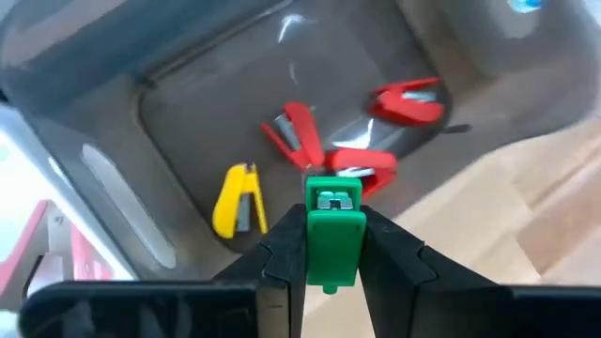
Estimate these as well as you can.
> Where along the depth axis is the surface at x=362, y=99, counting from the camera? (Unit: mm)
195 mm.
> For the surface at x=383, y=262 and the surface at x=103, y=49, which is farther from the camera?
The surface at x=103, y=49.
> How distant is the surface at x=383, y=262 from the surface at x=361, y=289? (Unit: mm)
136 mm.
> Can you tell how far the surface at x=414, y=204 is from the camera? (Unit: mm)
204 mm.
> Along the viewing direction, how far away is the surface at x=354, y=159? (Unit: mm)
175 mm.
> What's the spatial distance between the surface at x=414, y=204 and the surface at x=354, y=159? (Unit: mm)
61 mm.
